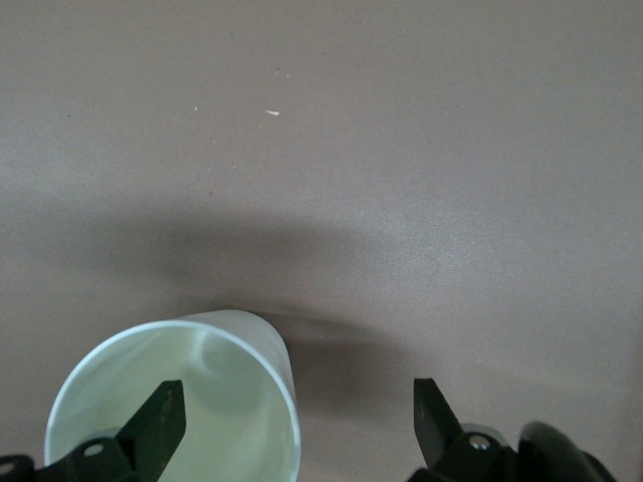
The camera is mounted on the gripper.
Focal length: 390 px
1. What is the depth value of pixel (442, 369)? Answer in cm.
19.3 centimetres
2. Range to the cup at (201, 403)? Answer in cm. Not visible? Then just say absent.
19.3 centimetres
